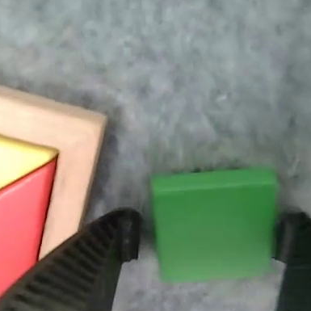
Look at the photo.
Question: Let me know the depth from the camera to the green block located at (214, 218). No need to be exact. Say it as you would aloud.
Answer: One hundred seven millimetres.

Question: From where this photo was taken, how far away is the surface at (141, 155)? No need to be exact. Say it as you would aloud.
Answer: One hundred five millimetres.

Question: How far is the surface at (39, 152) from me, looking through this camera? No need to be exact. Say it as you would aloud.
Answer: Ninety-seven millimetres.

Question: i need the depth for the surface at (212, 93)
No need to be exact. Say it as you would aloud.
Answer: Ninety-seven millimetres.

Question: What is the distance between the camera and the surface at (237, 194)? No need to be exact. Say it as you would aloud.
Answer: One hundred three millimetres.

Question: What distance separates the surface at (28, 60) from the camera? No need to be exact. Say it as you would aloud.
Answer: Ninety-six millimetres.

